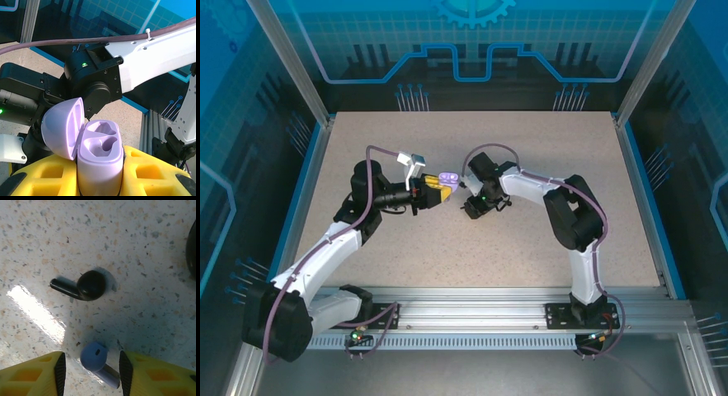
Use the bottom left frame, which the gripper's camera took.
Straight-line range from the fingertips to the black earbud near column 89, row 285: 0.043 metres.
